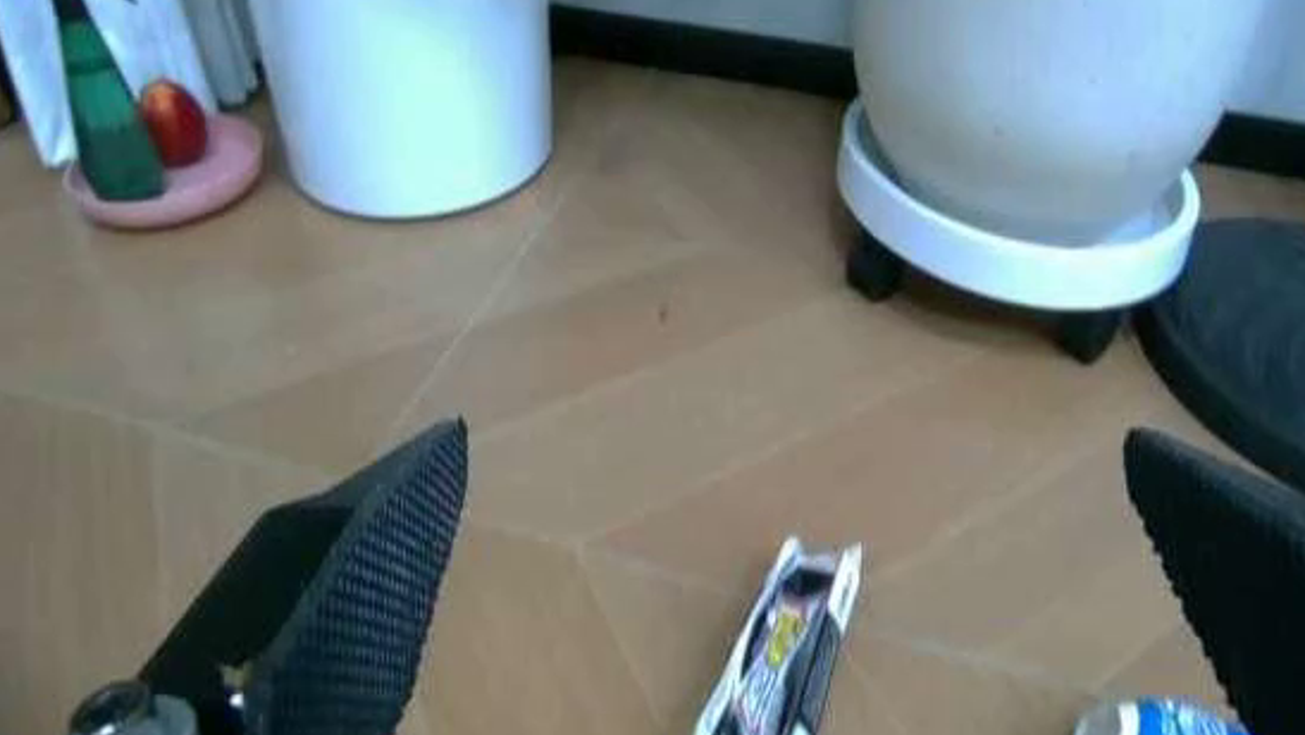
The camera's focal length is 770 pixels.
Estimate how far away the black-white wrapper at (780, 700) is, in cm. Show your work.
Actual size ≈ 7.4 cm
Edge pixels: (717, 682), (824, 713)
Apparent size = √((824 - 717)² + (713 - 682)²) = 111 px
Distance from the camera = focal length · actual size / apparent size = 770 · 7.4 / 111 = 51.3 cm
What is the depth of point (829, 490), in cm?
67.0
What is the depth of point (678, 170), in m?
1.05
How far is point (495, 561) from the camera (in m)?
0.60
